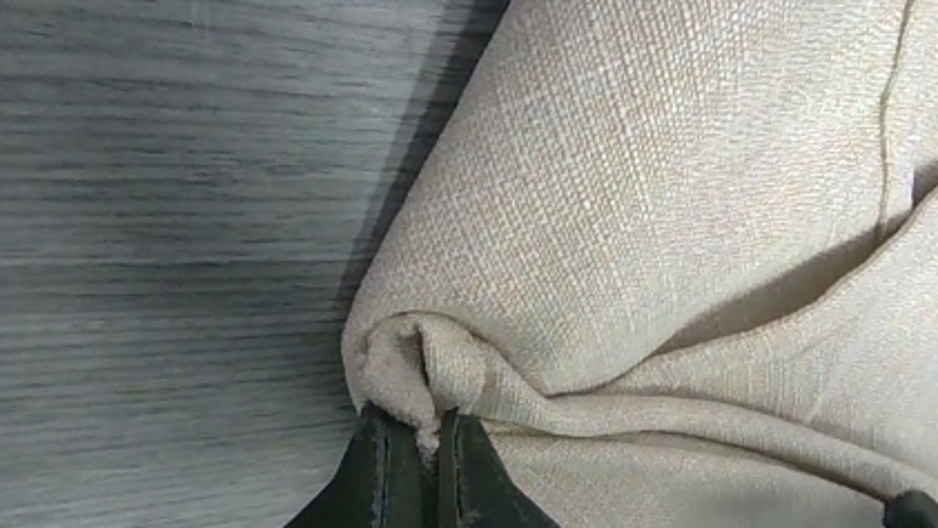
What's the horizontal offset of the cloth at (x=783, y=199) from the tool tip in this view?
right: 6.6 centimetres
What's the along-axis gap between the gripper tips and the cloth at (x=783, y=199)?
3.8 centimetres
